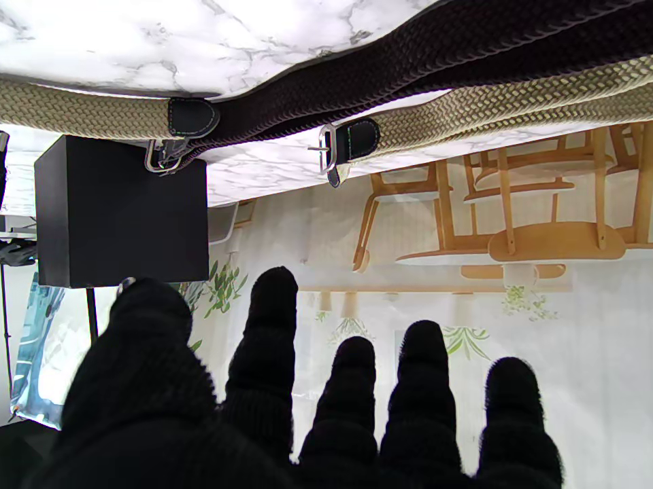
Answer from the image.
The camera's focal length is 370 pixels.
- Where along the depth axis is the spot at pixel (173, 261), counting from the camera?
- 41.7 centimeters.
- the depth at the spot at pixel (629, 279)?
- 50.8 centimeters.
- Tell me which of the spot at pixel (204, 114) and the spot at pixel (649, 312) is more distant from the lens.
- The spot at pixel (649, 312).
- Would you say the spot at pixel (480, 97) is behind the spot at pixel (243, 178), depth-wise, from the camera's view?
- No.
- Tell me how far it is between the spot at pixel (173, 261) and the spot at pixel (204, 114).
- 19.6 centimeters.
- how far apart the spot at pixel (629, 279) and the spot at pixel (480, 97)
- 42.8 centimeters.
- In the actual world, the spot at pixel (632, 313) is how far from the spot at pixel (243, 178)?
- 57.5 centimeters.
